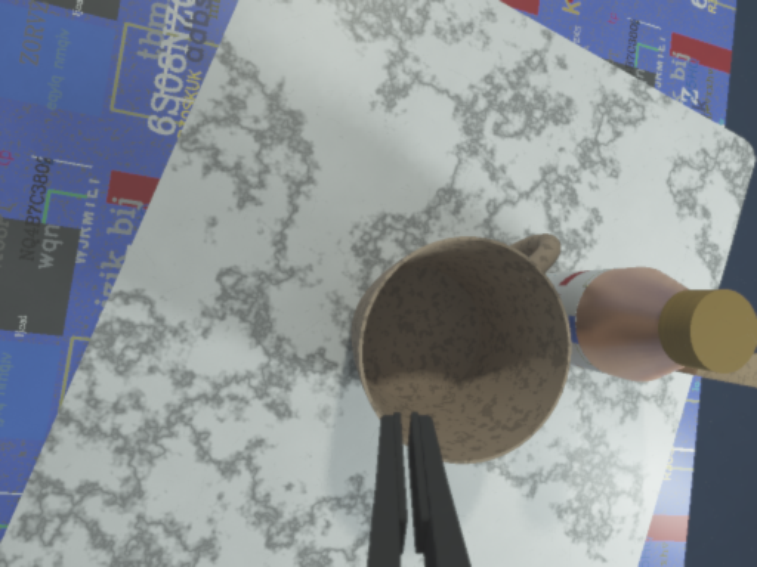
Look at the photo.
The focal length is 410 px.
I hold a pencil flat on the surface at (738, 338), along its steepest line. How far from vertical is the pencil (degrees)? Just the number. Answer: 90
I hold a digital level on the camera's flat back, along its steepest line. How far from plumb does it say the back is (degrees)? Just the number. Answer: 78
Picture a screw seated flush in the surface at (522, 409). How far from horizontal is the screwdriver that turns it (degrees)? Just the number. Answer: 4
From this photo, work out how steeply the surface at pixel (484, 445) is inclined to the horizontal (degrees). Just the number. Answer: 86
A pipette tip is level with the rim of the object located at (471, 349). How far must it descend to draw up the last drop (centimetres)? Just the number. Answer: 6.9
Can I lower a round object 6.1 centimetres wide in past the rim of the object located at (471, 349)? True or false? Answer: true
